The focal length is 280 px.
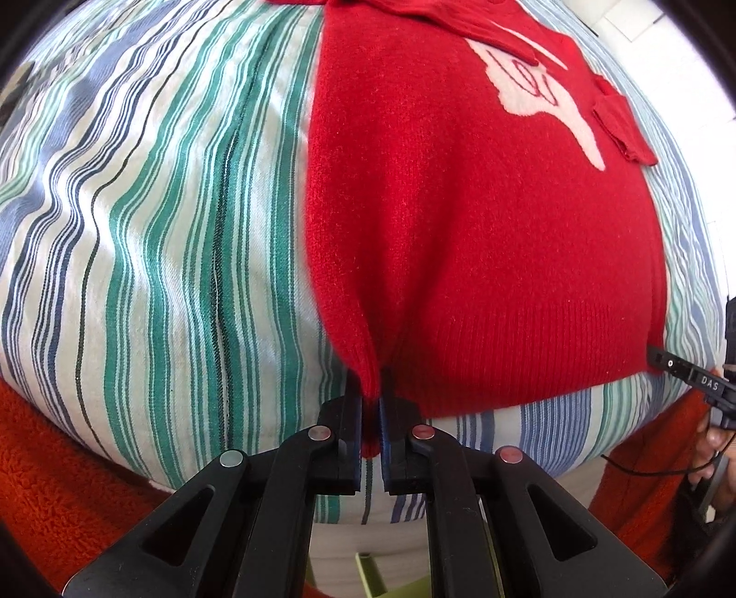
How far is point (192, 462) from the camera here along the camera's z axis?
0.081 meters

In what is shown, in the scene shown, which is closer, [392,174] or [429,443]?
[429,443]

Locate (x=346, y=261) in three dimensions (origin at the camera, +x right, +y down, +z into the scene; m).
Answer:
(-0.006, -0.014, 0.089)

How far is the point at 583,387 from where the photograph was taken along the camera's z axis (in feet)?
0.325

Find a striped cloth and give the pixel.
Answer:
[161, 230]

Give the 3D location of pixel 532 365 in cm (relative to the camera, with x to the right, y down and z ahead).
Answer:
(6.5, 2.3, 9.5)

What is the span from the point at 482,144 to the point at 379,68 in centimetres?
5.6

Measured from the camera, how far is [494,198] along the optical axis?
0.097 metres

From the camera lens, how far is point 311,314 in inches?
3.54

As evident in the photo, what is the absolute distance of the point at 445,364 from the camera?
0.094m

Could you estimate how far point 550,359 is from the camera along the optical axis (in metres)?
0.095

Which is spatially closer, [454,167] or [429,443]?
[429,443]

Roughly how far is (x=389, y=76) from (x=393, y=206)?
2.55 inches

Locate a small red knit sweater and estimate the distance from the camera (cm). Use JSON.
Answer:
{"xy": [483, 239], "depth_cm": 9.5}

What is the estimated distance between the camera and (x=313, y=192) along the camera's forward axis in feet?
0.295

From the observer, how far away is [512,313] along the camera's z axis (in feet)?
0.313

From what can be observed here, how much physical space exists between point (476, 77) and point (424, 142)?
0.229ft

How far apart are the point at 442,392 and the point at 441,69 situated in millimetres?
144

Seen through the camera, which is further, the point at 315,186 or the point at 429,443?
the point at 315,186
